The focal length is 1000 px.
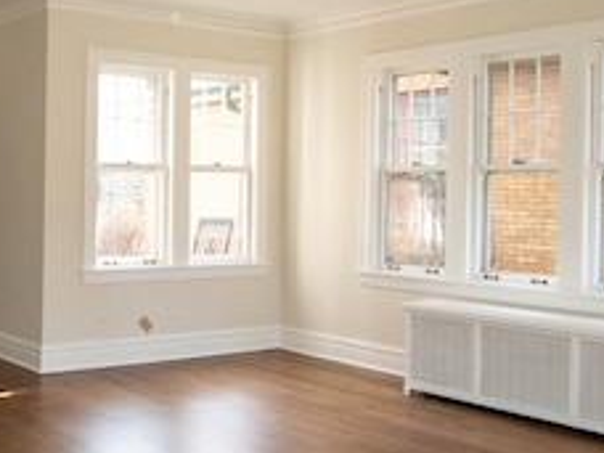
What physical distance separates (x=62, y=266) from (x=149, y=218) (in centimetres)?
84

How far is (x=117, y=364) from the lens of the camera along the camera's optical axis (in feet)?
22.7

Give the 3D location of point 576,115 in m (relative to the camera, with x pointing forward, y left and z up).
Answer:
(6.12, -1.55, 0.65)

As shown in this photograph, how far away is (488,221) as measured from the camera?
6.73 meters

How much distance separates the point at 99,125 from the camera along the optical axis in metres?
6.83

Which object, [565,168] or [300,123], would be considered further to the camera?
[300,123]

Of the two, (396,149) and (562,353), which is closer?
(562,353)

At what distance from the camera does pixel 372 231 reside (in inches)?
287

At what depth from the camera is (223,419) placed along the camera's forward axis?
18.1 feet

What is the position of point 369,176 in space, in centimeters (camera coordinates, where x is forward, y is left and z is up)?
(729, -45, 36)

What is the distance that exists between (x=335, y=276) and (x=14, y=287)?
2.36 meters

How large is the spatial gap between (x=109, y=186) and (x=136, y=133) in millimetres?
442

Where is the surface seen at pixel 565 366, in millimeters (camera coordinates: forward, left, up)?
(5739, -1384, -751)

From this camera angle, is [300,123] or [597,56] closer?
[597,56]

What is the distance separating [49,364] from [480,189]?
10.1 ft

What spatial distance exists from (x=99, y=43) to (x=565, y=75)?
2.99 m

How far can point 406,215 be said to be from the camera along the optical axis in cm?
718

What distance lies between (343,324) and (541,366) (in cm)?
192

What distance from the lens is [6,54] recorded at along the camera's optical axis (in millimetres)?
6950

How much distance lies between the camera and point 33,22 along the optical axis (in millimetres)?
6646

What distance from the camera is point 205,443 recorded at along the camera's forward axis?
196 inches
